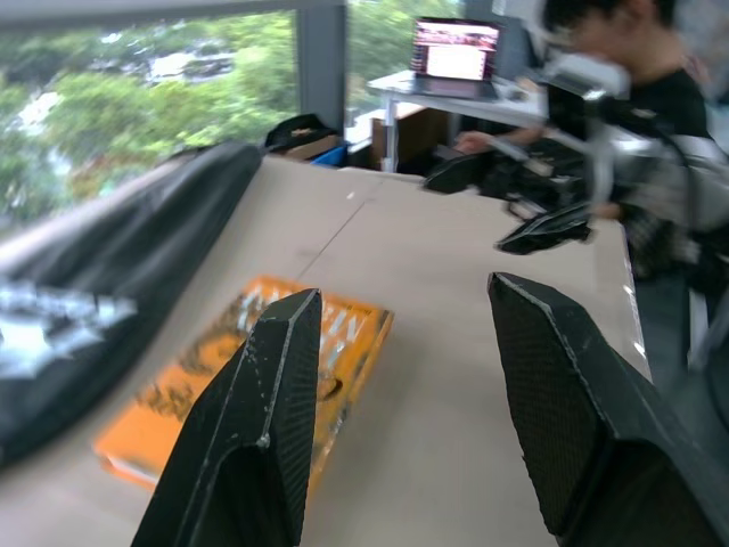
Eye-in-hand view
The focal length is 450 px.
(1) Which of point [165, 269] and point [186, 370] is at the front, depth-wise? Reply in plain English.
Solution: In the comparison between point [165, 269] and point [186, 370], the closer to the camera is point [186, 370].
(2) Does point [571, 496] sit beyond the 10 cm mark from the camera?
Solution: no
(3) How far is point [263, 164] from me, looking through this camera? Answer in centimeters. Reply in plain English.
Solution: The camera depth at point [263, 164] is 71.5 cm.
